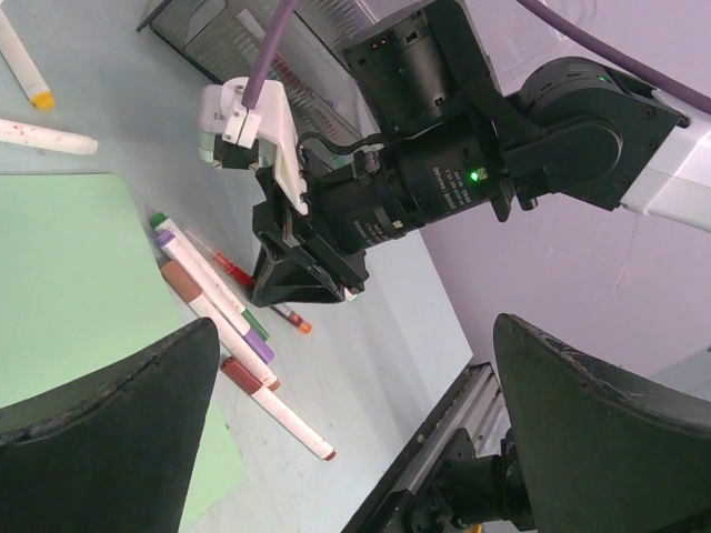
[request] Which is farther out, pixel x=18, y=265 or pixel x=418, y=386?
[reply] pixel x=418, y=386
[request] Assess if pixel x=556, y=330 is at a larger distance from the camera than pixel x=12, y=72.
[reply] yes
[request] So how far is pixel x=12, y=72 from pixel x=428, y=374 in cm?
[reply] 50.1
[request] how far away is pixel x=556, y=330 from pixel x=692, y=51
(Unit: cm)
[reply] 42.1
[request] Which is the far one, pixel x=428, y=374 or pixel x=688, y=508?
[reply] pixel x=428, y=374
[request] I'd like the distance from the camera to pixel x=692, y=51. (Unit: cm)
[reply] 61.3
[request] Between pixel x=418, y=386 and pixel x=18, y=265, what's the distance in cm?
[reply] 43.0
